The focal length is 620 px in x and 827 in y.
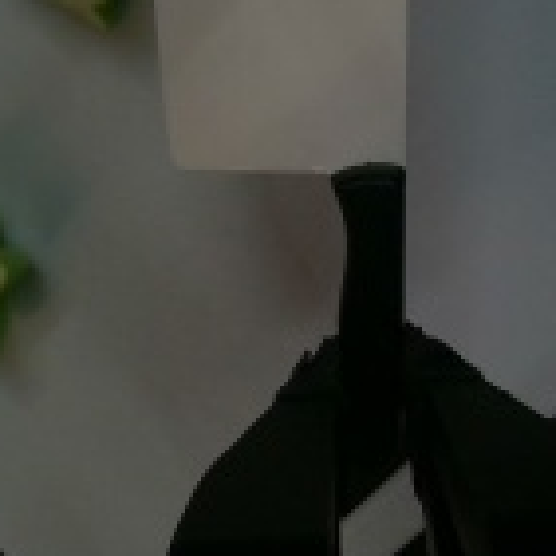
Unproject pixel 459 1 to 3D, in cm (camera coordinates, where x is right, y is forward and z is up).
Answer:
(6.0, 20.1, 6.9)

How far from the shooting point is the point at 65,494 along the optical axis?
0.248 m

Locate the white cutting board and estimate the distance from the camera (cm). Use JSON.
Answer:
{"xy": [530, 203], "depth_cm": 20.7}

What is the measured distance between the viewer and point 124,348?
9.29 inches

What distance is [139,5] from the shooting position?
21.4cm

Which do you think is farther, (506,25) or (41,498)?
(41,498)

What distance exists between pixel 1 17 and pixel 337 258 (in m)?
0.132

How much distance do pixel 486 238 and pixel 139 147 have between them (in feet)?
0.408

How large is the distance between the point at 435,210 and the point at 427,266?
15mm

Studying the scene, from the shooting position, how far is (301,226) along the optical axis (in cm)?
21.7

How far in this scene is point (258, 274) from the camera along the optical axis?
22.3 centimetres

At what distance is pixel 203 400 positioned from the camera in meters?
0.234

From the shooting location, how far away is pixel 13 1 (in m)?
0.223

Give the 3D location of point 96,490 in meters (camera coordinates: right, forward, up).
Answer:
(-0.069, 0.246, -0.062)

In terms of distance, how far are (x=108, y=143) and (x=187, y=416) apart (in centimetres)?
7.9

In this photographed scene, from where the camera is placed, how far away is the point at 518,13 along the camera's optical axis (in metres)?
0.199
